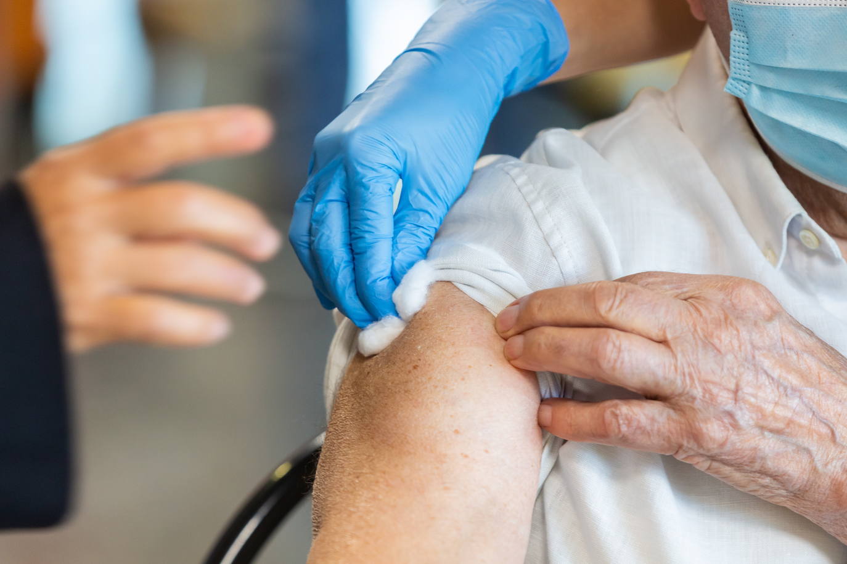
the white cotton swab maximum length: 0.05 m
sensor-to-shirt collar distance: 0.45 m
